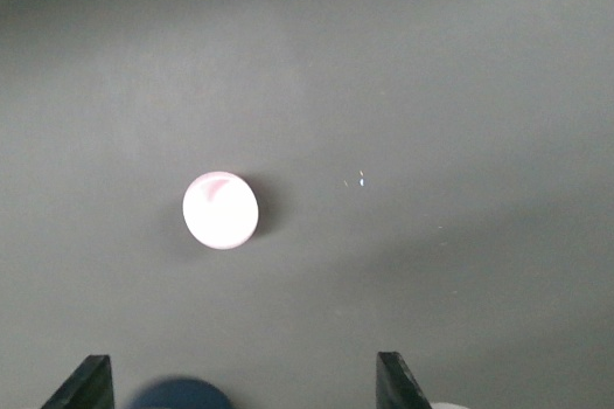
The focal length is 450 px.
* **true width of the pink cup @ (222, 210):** 0.081m.
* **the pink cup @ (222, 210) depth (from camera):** 0.503m.
